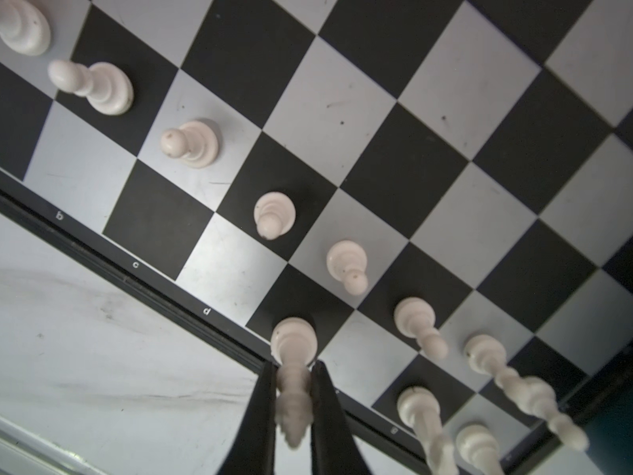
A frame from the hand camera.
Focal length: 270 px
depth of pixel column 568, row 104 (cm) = 10.3
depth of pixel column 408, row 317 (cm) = 11.3
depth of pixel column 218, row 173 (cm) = 10.0
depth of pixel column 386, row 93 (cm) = 9.7
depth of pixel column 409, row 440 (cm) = 14.1
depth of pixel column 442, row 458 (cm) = 10.8
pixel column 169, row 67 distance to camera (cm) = 8.9
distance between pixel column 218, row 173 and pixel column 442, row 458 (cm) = 13.2
